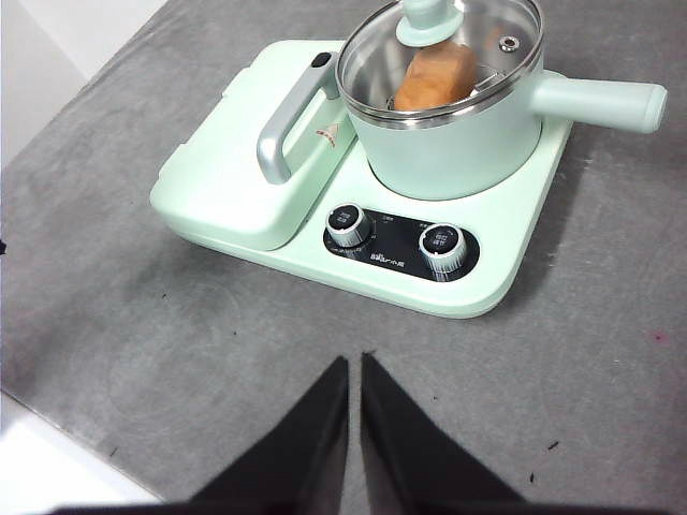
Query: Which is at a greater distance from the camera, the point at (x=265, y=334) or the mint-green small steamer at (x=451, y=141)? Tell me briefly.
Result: The point at (x=265, y=334), by depth.
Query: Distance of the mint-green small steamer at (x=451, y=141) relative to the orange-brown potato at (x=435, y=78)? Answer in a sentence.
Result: The distance is about 5.4 cm.
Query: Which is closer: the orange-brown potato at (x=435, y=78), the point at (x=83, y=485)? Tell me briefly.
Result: Looks like the orange-brown potato at (x=435, y=78).
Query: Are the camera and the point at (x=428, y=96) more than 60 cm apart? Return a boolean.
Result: false
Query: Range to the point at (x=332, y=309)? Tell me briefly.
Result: About 44.0 cm from the camera.
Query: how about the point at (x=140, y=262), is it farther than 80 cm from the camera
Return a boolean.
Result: false
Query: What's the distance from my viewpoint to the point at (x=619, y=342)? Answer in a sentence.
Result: That's 34.7 cm.
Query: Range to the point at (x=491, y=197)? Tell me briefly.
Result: Looks like 38.5 cm.
